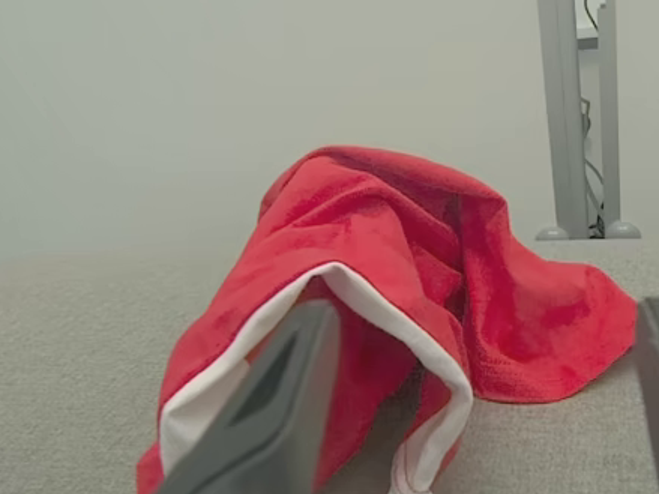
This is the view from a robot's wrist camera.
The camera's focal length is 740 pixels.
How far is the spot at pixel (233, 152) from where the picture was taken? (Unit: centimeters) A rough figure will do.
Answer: 91
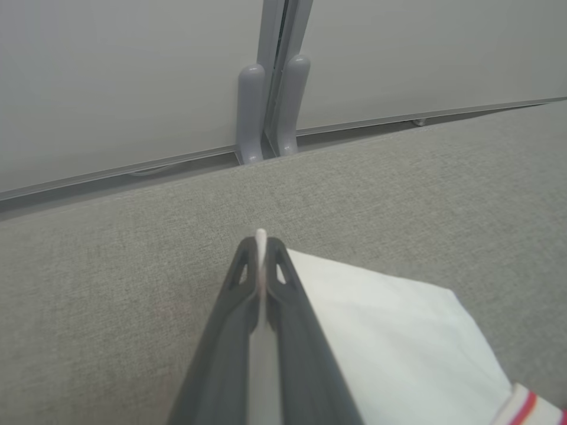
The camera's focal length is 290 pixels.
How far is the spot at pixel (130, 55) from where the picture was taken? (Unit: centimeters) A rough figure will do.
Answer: 35
